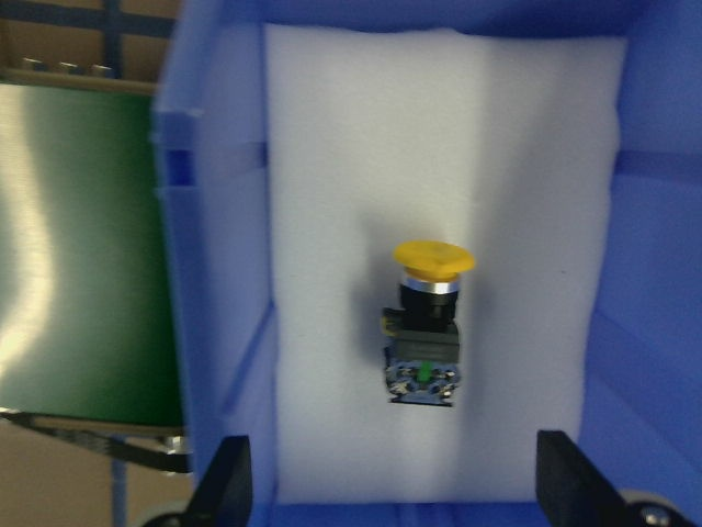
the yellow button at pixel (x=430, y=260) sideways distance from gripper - 0.028 metres right
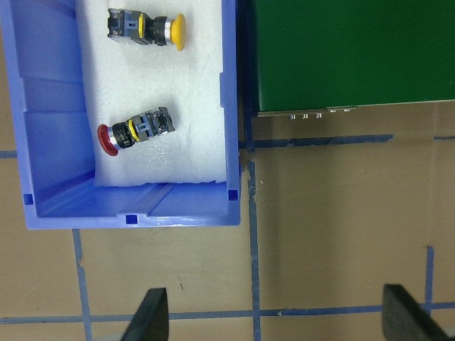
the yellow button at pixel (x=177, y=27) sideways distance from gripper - 0.085 metres left
